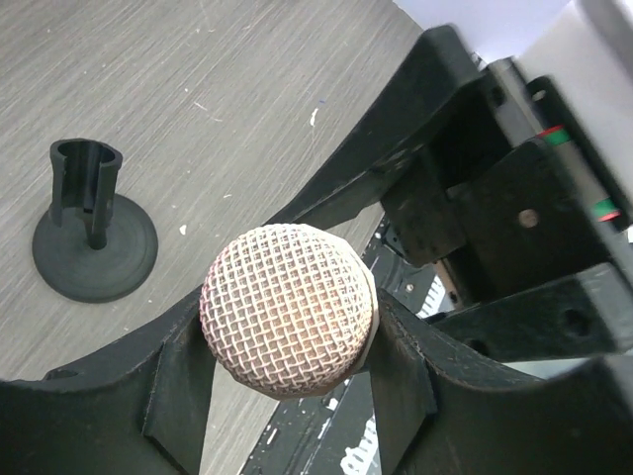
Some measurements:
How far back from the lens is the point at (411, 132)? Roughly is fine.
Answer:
About 14 centimeters.
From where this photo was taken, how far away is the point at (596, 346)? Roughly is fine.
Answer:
About 11 centimeters.
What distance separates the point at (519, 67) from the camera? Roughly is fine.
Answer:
About 14 centimeters.
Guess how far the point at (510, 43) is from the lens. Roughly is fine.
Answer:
About 70 centimeters.
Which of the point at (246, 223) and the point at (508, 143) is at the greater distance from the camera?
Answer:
The point at (246, 223).
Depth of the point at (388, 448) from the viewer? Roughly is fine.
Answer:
About 11 centimeters.
